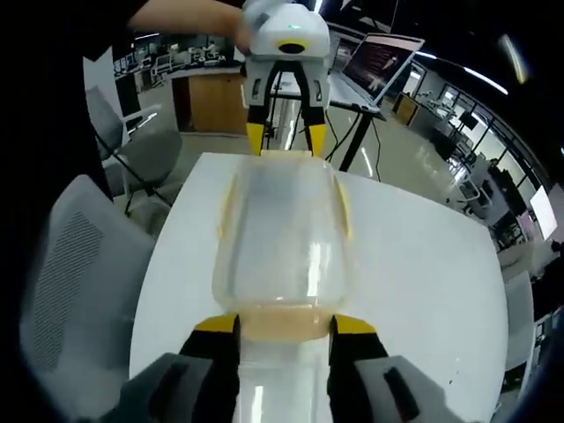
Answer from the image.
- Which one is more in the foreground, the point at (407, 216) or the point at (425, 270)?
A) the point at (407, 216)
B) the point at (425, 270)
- B
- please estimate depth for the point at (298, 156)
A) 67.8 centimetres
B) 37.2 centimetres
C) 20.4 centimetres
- C
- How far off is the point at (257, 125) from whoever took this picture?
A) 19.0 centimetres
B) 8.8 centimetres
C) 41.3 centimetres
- A
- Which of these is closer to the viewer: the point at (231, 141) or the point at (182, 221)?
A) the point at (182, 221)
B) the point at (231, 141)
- A
